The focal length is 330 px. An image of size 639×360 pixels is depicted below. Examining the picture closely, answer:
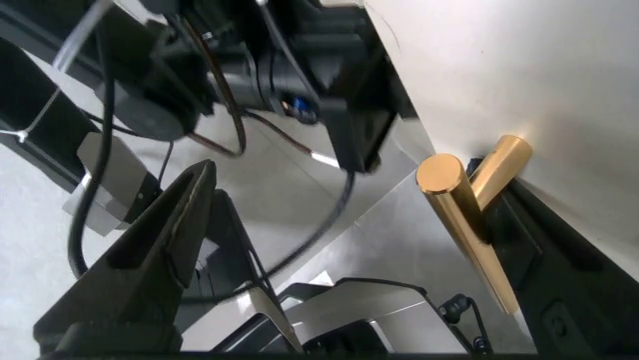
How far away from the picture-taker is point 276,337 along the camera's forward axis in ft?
1.34

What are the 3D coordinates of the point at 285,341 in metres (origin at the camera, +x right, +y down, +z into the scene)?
(-0.041, 0.207, 0.413)

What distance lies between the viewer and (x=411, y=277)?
766 mm

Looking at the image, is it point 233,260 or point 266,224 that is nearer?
point 233,260

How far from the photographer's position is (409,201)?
2.802ft

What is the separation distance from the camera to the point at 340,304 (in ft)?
2.02

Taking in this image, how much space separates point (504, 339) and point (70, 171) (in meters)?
0.75

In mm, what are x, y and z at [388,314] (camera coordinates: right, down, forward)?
(125, 235, 564)

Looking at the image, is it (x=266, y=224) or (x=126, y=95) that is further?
(x=266, y=224)

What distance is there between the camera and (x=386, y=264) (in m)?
0.82

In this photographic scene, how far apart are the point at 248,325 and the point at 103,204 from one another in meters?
0.23

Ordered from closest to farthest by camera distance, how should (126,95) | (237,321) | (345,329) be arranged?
1. (126,95)
2. (237,321)
3. (345,329)

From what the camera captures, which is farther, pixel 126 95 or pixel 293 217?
pixel 293 217

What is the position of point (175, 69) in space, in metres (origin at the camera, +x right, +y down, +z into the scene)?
(-0.098, -0.076, 0.222)

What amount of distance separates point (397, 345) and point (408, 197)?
0.41 metres

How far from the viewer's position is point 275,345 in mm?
404

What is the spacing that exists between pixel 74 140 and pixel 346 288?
497 millimetres

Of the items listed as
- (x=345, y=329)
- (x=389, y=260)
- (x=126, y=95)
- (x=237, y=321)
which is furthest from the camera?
(x=389, y=260)

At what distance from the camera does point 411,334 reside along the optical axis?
0.53m

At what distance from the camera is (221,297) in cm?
43.4

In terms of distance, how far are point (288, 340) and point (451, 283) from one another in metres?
0.44

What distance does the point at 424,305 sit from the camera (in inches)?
21.40

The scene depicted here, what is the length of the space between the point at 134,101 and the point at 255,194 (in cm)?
56.0
